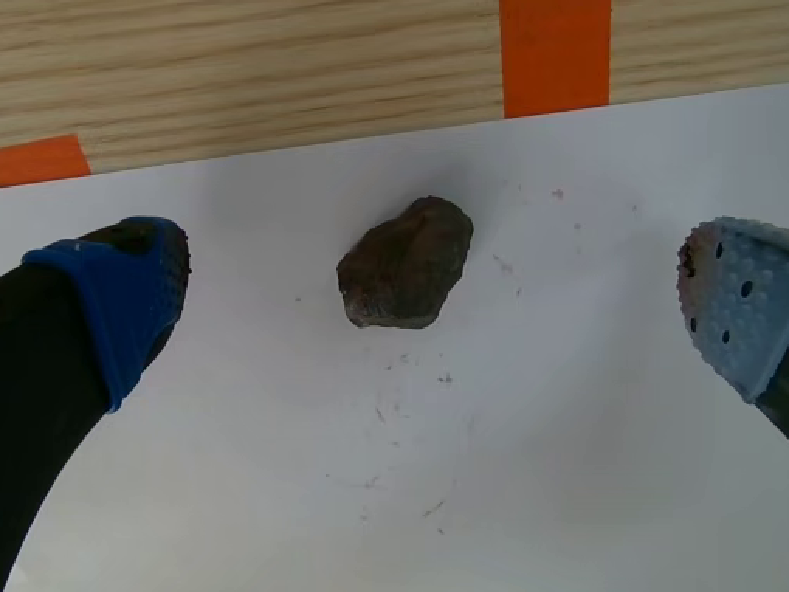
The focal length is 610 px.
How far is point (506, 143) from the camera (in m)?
0.120
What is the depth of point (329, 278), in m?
0.131
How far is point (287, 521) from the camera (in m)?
0.159
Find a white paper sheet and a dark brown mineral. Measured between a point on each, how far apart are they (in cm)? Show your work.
White paper sheet: pixel (530, 479), depth ≈ 15.5 cm
Dark brown mineral: pixel (406, 264), depth ≈ 11.0 cm
Difference in the image plane ≈ 6.6 cm
Depth difference = 15.5 - 11.0 = 4.5 cm
Total distance = √(difference in the image plane² + depth difference²) = √(6.6² + 4.5²) = 8.0 cm
